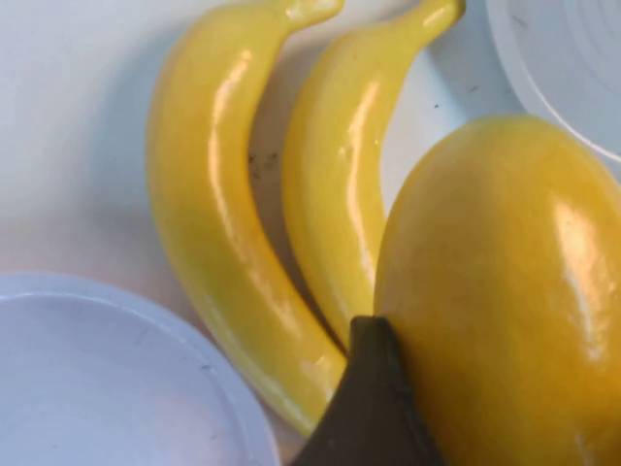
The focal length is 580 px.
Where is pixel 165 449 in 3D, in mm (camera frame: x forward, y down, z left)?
(247, 88, 59)

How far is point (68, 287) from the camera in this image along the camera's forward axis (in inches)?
9.19

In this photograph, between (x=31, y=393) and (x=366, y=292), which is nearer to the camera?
(x=366, y=292)

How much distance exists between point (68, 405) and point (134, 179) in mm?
98

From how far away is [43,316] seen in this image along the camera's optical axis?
0.24 metres

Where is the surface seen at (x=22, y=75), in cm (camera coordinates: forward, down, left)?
(23.0, -6.4, 11.0)

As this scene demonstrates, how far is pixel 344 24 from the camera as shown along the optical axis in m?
0.23

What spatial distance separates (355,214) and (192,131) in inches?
2.42

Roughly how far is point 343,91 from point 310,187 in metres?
0.03

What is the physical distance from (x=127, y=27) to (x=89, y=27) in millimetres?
15

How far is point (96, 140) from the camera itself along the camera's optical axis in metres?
0.23

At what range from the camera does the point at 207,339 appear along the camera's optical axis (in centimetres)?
23.7

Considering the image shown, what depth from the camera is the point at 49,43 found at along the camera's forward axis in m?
0.23

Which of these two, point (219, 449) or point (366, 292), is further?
point (219, 449)

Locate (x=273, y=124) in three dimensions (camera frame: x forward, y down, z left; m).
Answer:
(0.231, -0.046, 0.013)

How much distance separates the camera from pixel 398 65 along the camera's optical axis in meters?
0.21

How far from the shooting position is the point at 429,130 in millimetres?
231

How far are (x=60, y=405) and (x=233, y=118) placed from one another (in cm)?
14.1

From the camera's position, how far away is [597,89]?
8.92 inches

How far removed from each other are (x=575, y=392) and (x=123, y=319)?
0.637 feet

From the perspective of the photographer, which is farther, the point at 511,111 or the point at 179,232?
the point at 511,111
